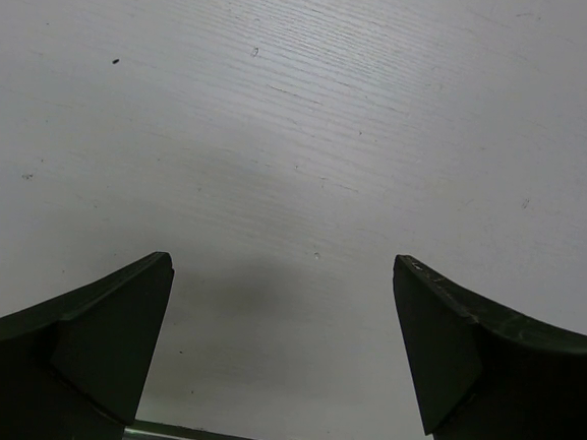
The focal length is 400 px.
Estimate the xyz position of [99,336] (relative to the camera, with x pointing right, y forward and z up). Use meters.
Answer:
(-0.047, 0.097, -0.028)

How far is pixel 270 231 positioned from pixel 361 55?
115 millimetres

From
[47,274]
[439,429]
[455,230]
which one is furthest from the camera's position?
[455,230]

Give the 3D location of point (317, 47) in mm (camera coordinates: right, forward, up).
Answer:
(14, 225, 98)

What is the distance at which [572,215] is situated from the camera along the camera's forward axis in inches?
10.46

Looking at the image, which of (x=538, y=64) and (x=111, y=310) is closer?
(x=111, y=310)

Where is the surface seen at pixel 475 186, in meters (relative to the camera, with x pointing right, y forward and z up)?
(0.116, 0.253, 0.021)

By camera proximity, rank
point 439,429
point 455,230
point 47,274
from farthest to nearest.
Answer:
1. point 455,230
2. point 47,274
3. point 439,429

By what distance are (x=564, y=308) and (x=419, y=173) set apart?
148mm

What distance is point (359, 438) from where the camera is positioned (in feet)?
0.90

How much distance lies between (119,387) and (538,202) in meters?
0.27

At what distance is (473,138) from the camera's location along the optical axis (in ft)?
0.81

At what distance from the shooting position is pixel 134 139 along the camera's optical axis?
22.1cm

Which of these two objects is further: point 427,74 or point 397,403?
point 397,403

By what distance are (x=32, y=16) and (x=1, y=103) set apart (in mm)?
48

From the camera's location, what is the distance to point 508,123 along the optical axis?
0.814ft

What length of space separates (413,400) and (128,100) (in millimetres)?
264

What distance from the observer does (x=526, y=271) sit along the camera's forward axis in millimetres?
269

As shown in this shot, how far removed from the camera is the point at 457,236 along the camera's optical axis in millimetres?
257

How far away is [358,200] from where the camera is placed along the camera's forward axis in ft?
0.80

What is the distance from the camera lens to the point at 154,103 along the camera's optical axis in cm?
21.9

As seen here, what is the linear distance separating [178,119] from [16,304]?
14.2cm

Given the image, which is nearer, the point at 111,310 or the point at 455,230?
the point at 111,310
